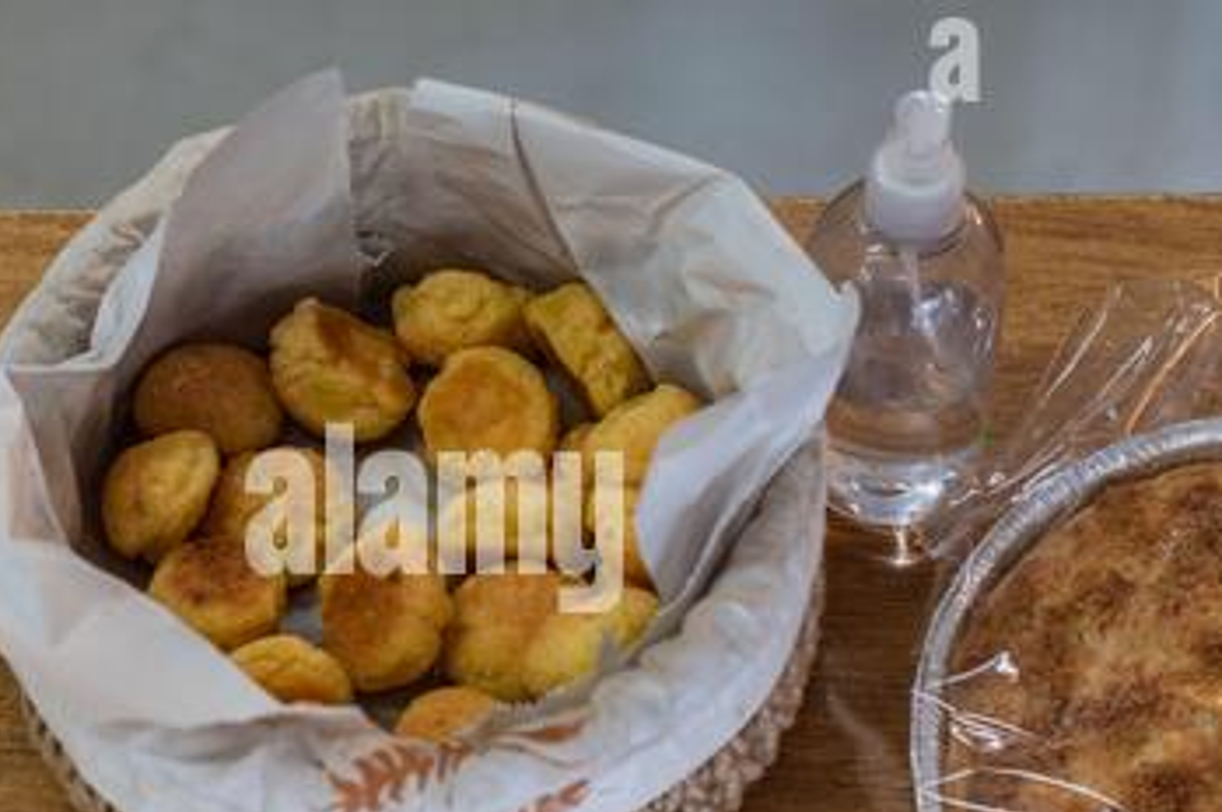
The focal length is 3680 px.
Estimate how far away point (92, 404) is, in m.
1.504
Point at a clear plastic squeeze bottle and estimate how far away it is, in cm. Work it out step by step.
Position in the image: (912, 327)
Endpoints: (898, 558), (922, 92)
Size in the image = sqrt((922 - 898)^2 + (558 - 92)^2) = 467 px
Physical size ≈ 19.6 cm
Distance from the camera = focal length * physical size / size in the image = 3680 * 19.6 / 467 = 154.4 cm
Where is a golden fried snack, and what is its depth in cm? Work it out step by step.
Position in the image: (211, 397)
Endpoints: (138, 383), (281, 411)
Size in the image = sqrt((281 - 138)^2 + (411 - 383)^2) = 146 px
Physical size ≈ 6.1 cm
Distance from the camera = focal length * physical size / size in the image = 3680 * 6.1 / 146 = 153.8 cm
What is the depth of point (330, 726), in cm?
136.8
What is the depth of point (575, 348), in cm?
152.2
